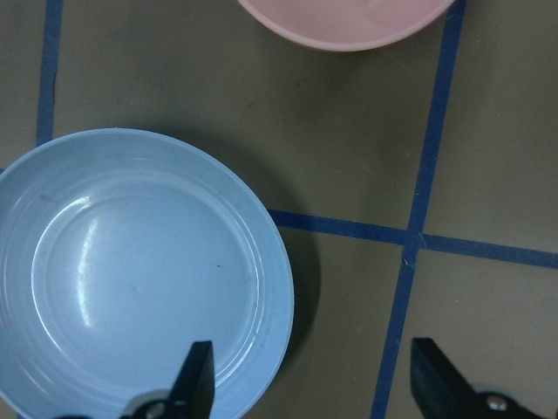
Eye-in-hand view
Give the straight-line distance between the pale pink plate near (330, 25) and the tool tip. ~172 mm
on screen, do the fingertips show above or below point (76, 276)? below
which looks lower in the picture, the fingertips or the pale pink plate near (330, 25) the fingertips
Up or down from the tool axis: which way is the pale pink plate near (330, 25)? up
